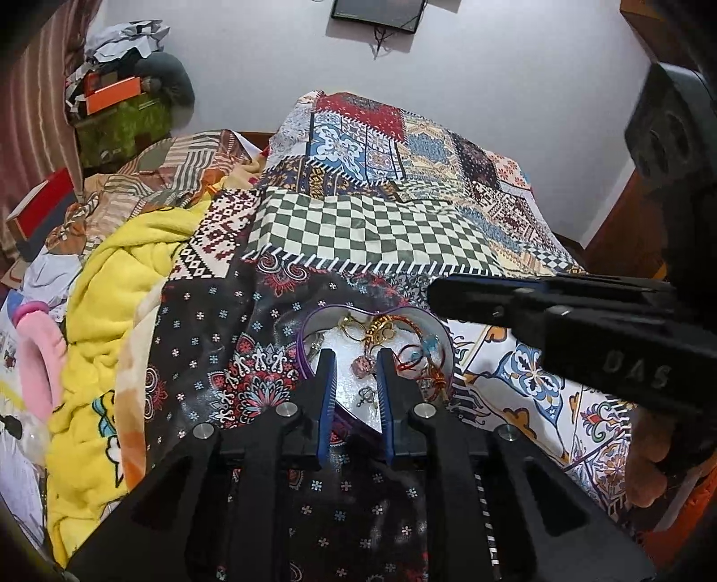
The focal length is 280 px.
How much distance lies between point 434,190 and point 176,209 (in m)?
0.425

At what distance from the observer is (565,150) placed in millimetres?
1271

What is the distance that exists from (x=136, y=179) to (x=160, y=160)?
0.642 feet

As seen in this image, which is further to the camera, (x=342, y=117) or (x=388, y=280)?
(x=342, y=117)

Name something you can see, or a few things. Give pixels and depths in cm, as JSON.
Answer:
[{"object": "pinkish pendant", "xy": [363, 365], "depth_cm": 16.4}, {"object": "heart-shaped box", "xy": [332, 314], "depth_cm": 17.6}, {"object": "bed", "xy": [381, 233], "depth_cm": 27.6}]

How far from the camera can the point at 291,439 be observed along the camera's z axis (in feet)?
0.229

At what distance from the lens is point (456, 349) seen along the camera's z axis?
214 mm

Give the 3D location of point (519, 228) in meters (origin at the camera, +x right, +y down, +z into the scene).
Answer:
(0.378, -0.142, 0.564)

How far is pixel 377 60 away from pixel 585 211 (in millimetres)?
1914

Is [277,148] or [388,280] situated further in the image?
[277,148]

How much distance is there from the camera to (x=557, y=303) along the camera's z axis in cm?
7.3

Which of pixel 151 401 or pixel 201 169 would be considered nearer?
pixel 151 401

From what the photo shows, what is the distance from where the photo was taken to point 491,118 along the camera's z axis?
1.206 m

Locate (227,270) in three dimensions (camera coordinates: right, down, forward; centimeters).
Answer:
(-11.0, -1.5, 21.1)

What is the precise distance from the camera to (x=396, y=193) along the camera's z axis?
433 millimetres

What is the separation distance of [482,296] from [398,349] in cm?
8.5

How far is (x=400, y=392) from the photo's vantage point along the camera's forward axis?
90 mm

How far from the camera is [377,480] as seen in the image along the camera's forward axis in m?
0.130
